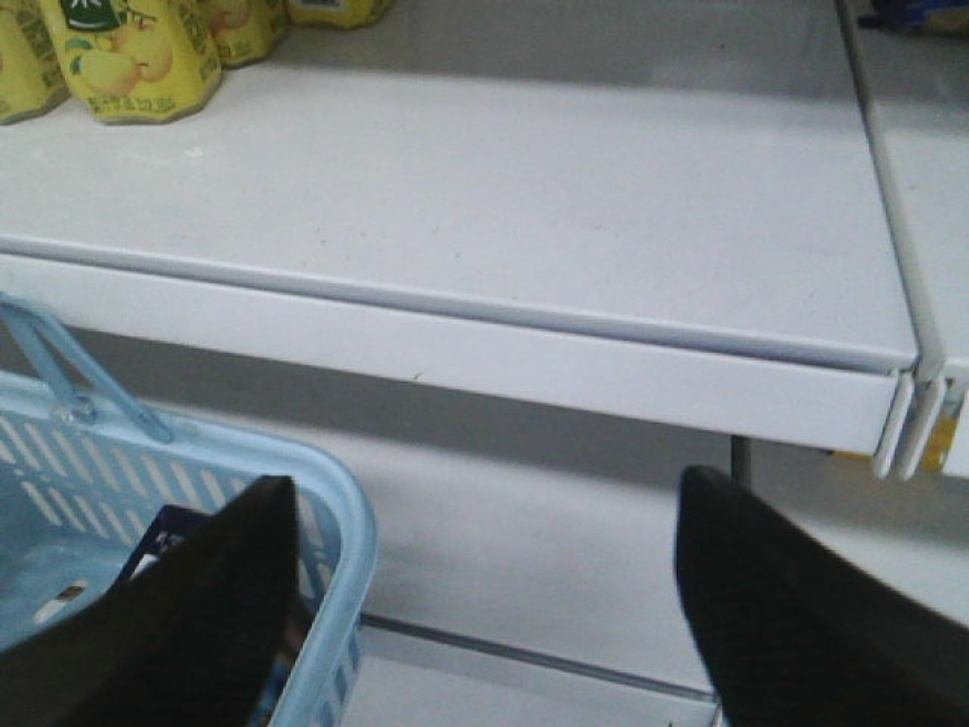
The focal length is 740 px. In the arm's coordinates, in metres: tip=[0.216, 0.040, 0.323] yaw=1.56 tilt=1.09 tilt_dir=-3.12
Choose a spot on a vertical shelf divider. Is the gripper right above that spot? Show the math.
Vertical shelf divider: at (903, 247)
Where the gripper would land: (497, 663)
Offset right in the image ≈ 0.146 m
Offset up in the image ≈ 0.146 m
Image right, in the arm's axes = (cos(yaw), sin(yaw)) = (cos(1.56), sin(1.56)) = (0.011, 1.000)
Image up, in the arm's axes = (-sin(yaw), cos(yaw)) = (-1.000, 0.011)
Move = offset right × image right + offset up × image up = 0.146 × (0.011, 1.000) + 0.146 × (-1.000, 0.011) = (-0.144, 0.148) m
Target = tip + move = (0.216, 0.040) + (-0.144, 0.148) = (0.072, 0.188) m
Distance to move = √((-0.144)² + 0.148²) = 0.206 m
Lined up (within 0.02 m)? 0.206 ≥ 0.02, so no
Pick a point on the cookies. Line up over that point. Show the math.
Cookies: at (155, 536)
Where the gripper would land: (497, 663)
Offset right in the image ≈ -0.160 m
Offset up in the image ≈ 0.104 m
Image right, in the arm's axes = (cos(yaw), sin(yaw)) = (cos(1.56), sin(1.56)) = (0.011, 1.000)
Image up, in the arm's axes = (-sin(yaw), cos(yaw)) = (-1.000, 0.011)
Move = offset right × image right + offset up × image up = -0.160 × (0.011, 1.000) + 0.104 × (-1.000, 0.011) = (-0.106, -0.159) m
Target = tip + move = (0.216, 0.040) + (-0.106, -0.159) = (0.110, -0.119) m
Distance to move = √((-0.106)² + (-0.159)²) = 0.191 m
Lined up already (within 0.02 m)? 0.191 ≥ 0.02, so no
